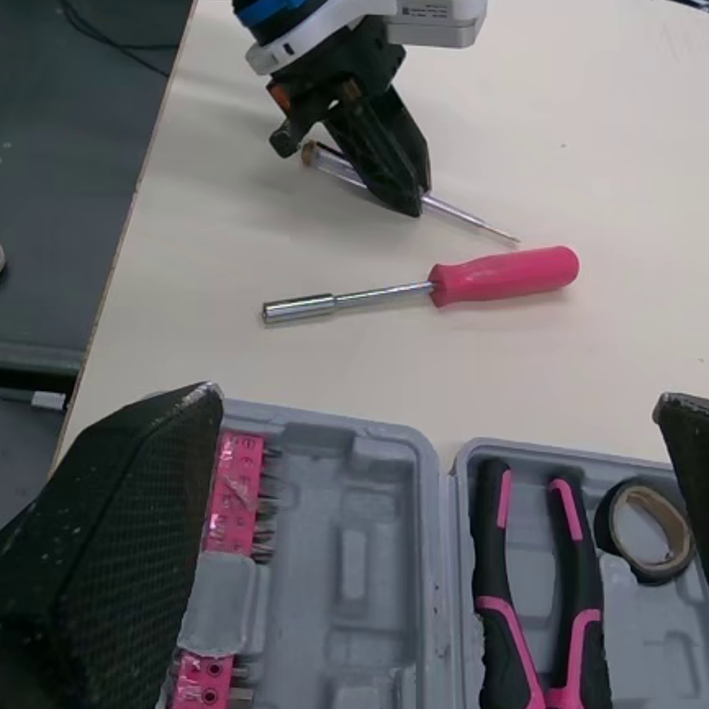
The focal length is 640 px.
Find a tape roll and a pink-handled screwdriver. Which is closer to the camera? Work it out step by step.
Tape roll: pixel (632, 493), depth ≈ 28.2 cm
Pink-handled screwdriver: pixel (490, 277), depth ≈ 33.1 cm
Depths: 28.2 < 33.1
Answer: tape roll
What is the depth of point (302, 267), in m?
0.327
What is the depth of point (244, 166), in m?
0.357
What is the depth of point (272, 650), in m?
0.217
